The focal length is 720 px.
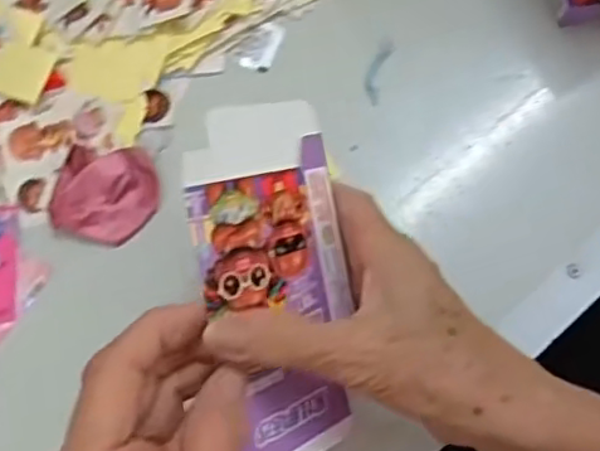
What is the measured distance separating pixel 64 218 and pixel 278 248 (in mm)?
139

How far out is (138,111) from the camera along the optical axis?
1.343 ft

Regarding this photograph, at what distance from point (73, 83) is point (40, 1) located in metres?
0.06

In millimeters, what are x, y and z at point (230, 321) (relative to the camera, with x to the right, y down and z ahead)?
(-25, 34, 275)

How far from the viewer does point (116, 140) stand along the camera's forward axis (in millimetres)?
405

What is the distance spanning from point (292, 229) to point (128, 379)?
0.313 feet

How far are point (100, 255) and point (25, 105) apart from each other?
3.66 inches

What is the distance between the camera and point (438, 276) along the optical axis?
0.981 ft

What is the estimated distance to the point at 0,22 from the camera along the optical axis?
42.6 centimetres

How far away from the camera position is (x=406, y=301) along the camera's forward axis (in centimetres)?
28.5

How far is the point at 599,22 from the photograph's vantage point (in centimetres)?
38.4

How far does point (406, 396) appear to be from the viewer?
27.0cm

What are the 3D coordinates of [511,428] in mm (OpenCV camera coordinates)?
(78, 73, 267)

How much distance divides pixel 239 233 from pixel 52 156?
0.16 metres

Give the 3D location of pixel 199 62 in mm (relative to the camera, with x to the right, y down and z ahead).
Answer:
(-58, -95, 413)

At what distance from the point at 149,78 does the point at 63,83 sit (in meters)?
0.05

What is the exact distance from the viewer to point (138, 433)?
0.28 meters

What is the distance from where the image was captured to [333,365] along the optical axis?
271 mm
